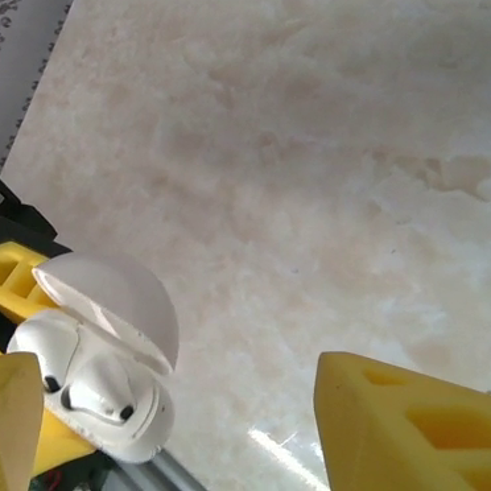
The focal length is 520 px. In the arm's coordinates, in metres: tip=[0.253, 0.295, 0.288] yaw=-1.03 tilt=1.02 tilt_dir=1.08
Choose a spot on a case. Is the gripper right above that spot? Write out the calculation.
Case: at (136, 420)
Where the gripper would land: (487, 376)
Gap right in the picture: about -0.028 m
Gap up in the picture: about -0.009 m
Picture right, in the arm's axes = (cos(yaw), sin(yaw)) = (cos(-1.03), sin(-1.03)) = (0.515, -0.857)
Picture up, in the arm's axes = (-sin(yaw), cos(yaw)) = (0.857, 0.515)
Move = gap right * picture right + gap up * picture up = -0.028 * (0.515, -0.857) + (-0.009) * (0.857, 0.515) = (-0.022, 0.019) m
New position = tip + move = (0.253, 0.295) + (-0.022, 0.019) = (0.231, 0.314) m
Length of the move = sqrt((-0.022)^2 + 0.019^2) = 0.029 m
Lined up (within 0.02 m)? 0.029 >= 0.02, so no
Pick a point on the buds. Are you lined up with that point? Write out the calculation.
Buds: at (90, 386)
Where the gripper would land: (487, 376)
Gap right in the picture: about -0.036 m
Gap up in the picture: about -0.002 m
Picture right, in the arm's axes = (cos(yaw), sin(yaw)) = (cos(-1.03), sin(-1.03)) = (0.515, -0.857)
Picture up, in the arm's axes = (-sin(yaw), cos(yaw)) = (0.857, 0.515)
Move = gap right * picture right + gap up * picture up = -0.036 * (0.515, -0.857) + (-0.002) * (0.857, 0.515) = (-0.020, 0.030) m
New position = tip + move = (0.253, 0.295) + (-0.020, 0.030) = (0.233, 0.325) m
Length of the move = sqrt((-0.020)^2 + 0.030^2) = 0.036 m
Lined up (within 0.02 m)? 0.036 >= 0.02, so no
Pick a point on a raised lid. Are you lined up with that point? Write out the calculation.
Raised lid: at (111, 308)
Where the gripper would land: (487, 376)
Gap right in the picture: about -0.027 m
Gap up in the picture: about 0.015 m
Picture right, in the arm's axes = (cos(yaw), sin(yaw)) = (cos(-1.03), sin(-1.03)) = (0.515, -0.857)
Picture up, in the arm's axes = (-sin(yaw), cos(yaw)) = (0.857, 0.515)
Move = gap right * picture right + gap up * picture up = -0.027 * (0.515, -0.857) + 0.015 * (0.857, 0.515) = (-0.001, 0.031) m
New position = tip + move = (0.253, 0.295) + (-0.001, 0.031) = (0.252, 0.326) m
Length of the move = sqrt((-0.001)^2 + 0.031^2) = 0.031 m
Lined up (within 0.02 m)? 0.031 >= 0.02, so no
